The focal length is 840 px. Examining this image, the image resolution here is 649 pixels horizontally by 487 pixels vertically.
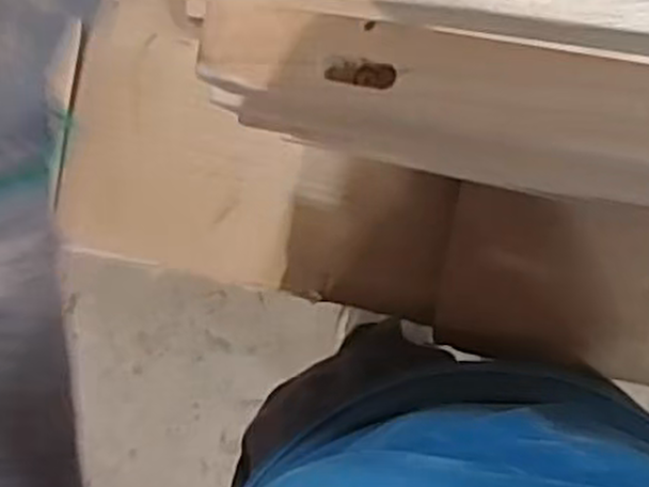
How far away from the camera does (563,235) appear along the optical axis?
63.4cm

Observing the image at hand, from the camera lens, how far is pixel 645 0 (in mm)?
247

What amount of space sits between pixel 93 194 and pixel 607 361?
1.407 ft

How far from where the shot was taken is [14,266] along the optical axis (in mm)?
258

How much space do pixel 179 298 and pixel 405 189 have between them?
33.98 inches

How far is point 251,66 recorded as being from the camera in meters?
0.319

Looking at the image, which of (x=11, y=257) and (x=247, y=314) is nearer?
(x=11, y=257)

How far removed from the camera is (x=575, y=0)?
0.252m

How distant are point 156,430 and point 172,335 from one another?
0.171 m

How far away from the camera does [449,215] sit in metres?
0.639

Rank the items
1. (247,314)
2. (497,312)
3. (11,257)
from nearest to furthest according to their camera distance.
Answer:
(11,257), (497,312), (247,314)

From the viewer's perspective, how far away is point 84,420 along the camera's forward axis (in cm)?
144.2

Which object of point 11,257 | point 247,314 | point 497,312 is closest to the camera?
point 11,257

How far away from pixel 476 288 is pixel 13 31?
486mm

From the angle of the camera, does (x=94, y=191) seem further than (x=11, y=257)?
Yes

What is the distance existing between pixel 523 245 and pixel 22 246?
45.5 centimetres

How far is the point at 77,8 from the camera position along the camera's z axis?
21.5 centimetres

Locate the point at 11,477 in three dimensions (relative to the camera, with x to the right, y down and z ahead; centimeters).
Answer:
(-11.6, 8.7, 30.9)

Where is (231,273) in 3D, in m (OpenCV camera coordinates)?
(-0.076, 0.026, 0.691)

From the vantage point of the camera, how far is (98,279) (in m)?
1.436

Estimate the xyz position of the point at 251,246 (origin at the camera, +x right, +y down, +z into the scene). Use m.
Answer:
(-0.059, 0.003, 0.687)

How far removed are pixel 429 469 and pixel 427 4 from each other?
0.151 metres
